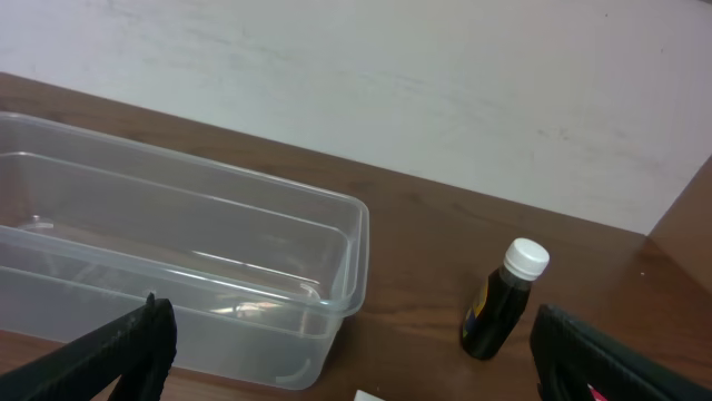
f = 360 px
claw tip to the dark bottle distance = 239 mm
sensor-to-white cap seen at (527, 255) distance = 278 mm
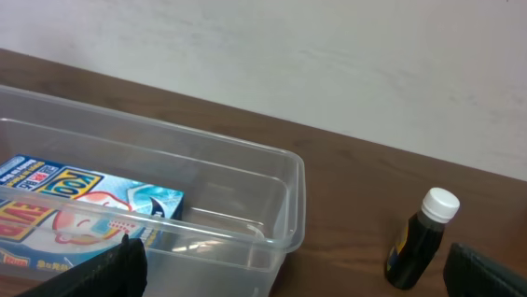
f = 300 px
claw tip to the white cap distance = 228 mm
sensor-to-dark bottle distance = 298 mm
